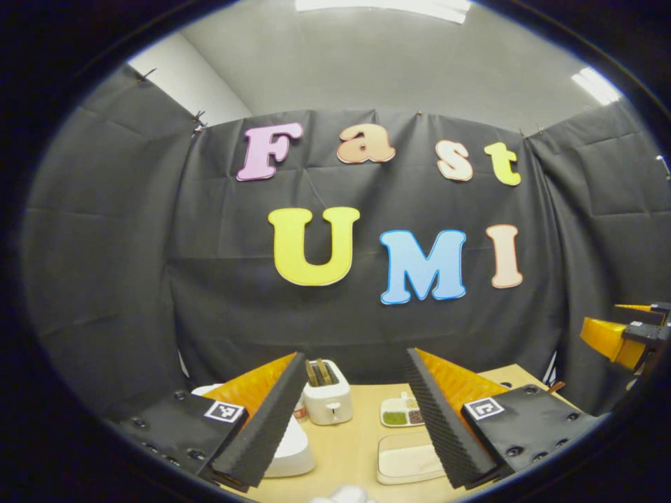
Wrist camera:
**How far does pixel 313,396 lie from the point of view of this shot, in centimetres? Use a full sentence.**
The camera is separated from pixel 313,396 by 49 cm.

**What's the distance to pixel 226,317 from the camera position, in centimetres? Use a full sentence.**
The depth of pixel 226,317 is 85 cm.

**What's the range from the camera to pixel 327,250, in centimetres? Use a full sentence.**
Looking through the camera, pixel 327,250 is about 87 cm away.

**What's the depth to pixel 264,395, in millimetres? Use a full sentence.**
In this image, the depth of pixel 264,395 is roughly 83 mm.

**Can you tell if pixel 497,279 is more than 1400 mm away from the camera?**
Nope.

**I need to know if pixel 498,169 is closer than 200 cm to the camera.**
Yep.

